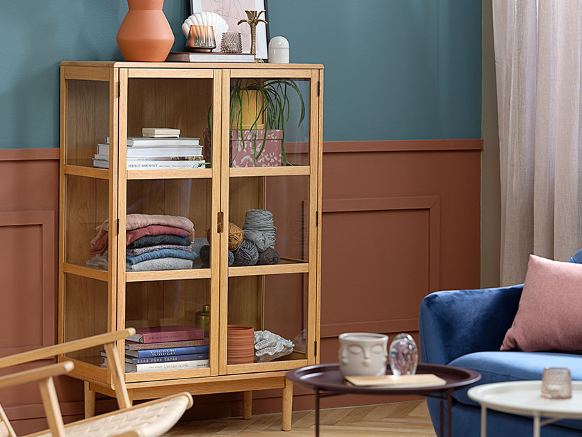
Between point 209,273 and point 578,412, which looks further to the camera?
point 209,273

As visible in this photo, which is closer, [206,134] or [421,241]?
[206,134]

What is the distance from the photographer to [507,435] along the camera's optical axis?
450 centimetres

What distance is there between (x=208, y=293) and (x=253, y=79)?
0.81 meters

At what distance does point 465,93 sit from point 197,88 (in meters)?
1.89

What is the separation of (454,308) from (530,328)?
255 millimetres

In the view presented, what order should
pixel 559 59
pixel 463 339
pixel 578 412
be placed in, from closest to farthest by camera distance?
pixel 578 412 → pixel 463 339 → pixel 559 59

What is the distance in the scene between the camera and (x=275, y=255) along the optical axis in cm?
586

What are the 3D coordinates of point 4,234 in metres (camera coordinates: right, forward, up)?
(-1.07, 5.73, -0.06)

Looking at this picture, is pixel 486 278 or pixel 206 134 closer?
pixel 206 134

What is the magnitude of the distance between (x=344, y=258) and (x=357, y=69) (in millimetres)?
831

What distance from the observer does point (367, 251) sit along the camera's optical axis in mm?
6788

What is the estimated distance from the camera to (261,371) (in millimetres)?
5841

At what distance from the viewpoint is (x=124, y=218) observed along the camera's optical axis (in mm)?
5375

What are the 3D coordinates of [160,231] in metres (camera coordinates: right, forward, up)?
(-0.47, 5.52, -0.05)

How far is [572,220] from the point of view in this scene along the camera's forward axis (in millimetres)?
5993

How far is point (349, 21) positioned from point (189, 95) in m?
1.32

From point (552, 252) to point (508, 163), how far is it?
529 mm

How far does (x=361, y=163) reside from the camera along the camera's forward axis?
22.1 feet

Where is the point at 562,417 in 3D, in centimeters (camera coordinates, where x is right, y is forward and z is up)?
(58, 325, -42)

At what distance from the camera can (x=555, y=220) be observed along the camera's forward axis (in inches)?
239

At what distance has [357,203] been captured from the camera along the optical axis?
669 centimetres

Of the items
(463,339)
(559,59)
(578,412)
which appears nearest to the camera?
(578,412)
